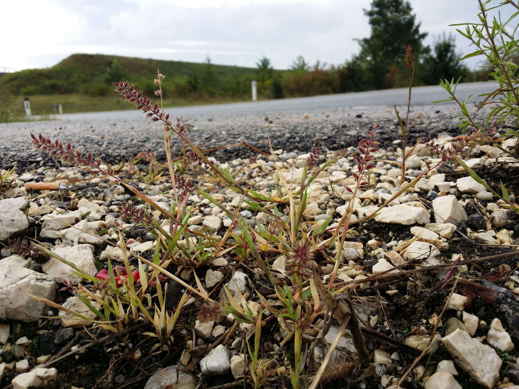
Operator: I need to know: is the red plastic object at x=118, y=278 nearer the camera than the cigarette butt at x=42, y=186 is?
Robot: Yes
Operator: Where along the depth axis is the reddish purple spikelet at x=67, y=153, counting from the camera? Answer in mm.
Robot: Roughly 179 mm from the viewpoint.
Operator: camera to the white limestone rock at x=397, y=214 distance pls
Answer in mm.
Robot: Depth: 240 mm.
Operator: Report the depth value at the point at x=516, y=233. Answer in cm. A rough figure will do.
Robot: The depth is 22 cm.
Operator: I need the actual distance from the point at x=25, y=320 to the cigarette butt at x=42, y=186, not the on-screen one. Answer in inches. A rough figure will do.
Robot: Looks like 6 in.
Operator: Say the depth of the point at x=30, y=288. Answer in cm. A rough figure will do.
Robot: Maybe 20 cm.
